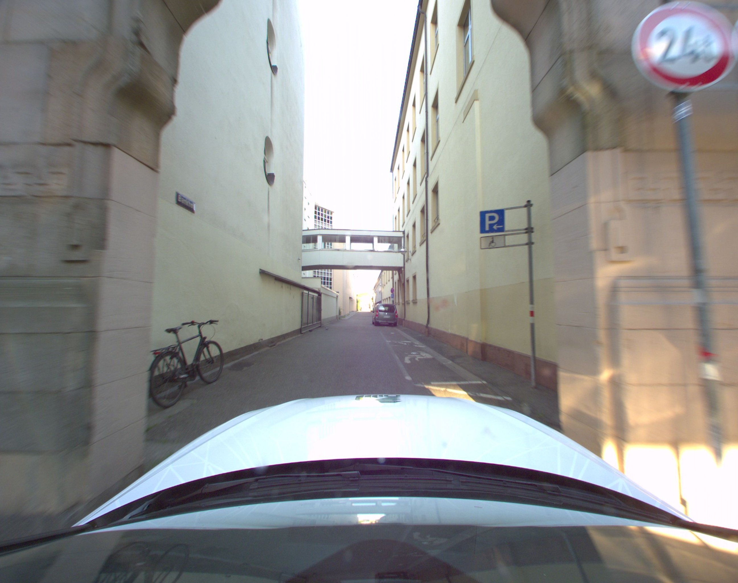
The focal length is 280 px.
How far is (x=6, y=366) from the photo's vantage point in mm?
1728

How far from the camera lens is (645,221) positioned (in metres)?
2.01

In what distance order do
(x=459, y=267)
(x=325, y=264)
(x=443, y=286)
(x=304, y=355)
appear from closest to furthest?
(x=304, y=355) < (x=459, y=267) < (x=443, y=286) < (x=325, y=264)

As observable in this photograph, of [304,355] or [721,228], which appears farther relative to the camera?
[304,355]

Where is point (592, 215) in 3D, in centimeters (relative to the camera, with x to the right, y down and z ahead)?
(159, -54, 201)

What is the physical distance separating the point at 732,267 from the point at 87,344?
4504 millimetres

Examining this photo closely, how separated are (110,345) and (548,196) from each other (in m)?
3.54

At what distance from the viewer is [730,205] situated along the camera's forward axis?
6.76ft

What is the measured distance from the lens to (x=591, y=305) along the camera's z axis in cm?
196

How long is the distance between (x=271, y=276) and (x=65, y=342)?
7.34 m

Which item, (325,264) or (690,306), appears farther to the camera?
(325,264)

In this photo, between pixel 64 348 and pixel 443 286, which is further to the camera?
pixel 443 286

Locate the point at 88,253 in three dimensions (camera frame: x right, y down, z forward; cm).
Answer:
(-193, -24, 187)

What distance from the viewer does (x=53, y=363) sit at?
1.74 metres

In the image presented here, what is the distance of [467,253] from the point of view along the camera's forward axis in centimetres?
770

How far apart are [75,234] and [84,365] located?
869 millimetres

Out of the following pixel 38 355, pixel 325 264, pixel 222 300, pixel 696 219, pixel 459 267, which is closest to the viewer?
pixel 38 355

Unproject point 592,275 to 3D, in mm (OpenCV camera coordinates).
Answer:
(1568, -103, 1979)

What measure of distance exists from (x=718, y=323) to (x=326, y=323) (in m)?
21.3

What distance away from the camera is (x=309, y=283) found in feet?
63.5

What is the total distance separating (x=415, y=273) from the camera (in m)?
16.5

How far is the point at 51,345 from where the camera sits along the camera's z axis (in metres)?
1.75

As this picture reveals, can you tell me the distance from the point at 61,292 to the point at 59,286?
0.06 meters
